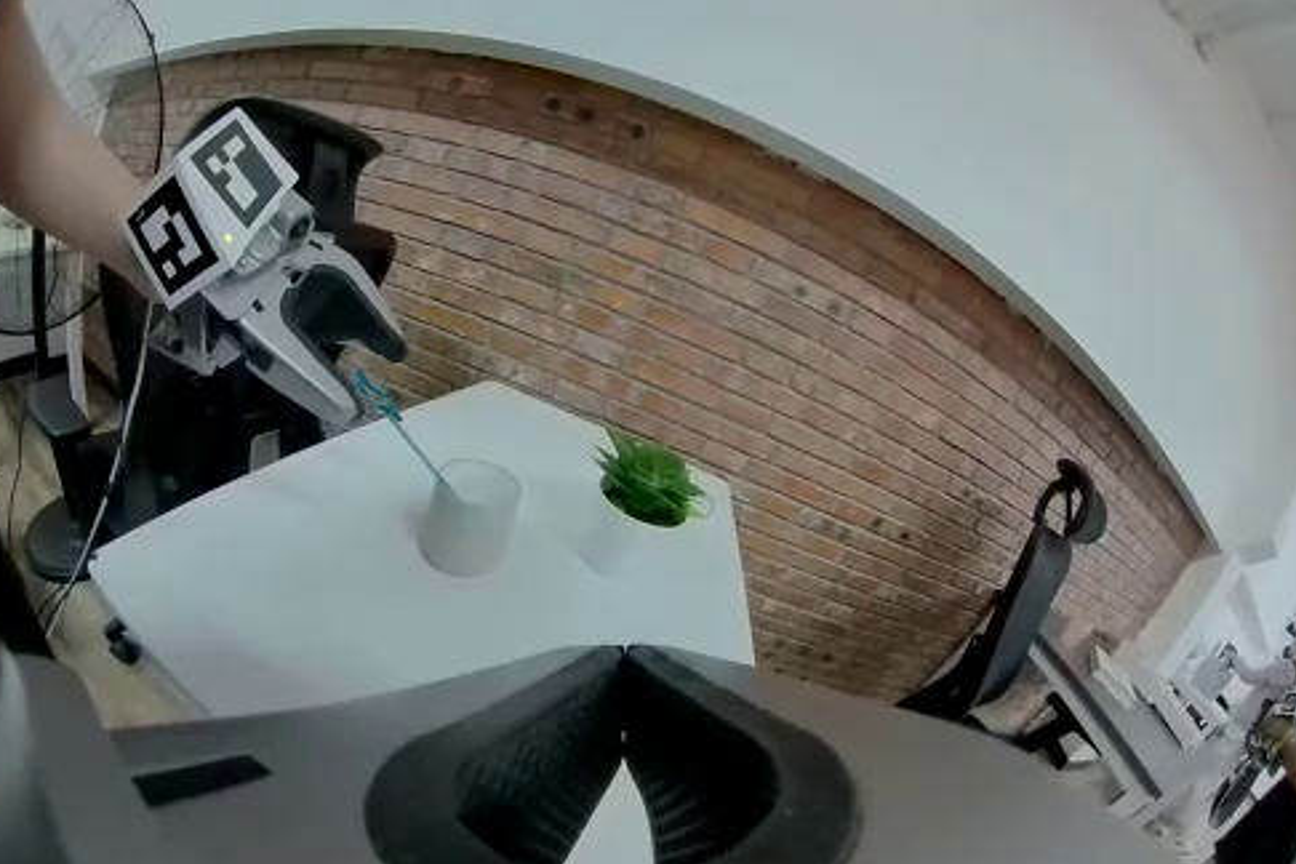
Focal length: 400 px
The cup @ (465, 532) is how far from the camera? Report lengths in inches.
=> about 14.2 in
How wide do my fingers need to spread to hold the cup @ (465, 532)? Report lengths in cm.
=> about 8.2 cm
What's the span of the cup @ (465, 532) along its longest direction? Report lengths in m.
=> about 0.121 m
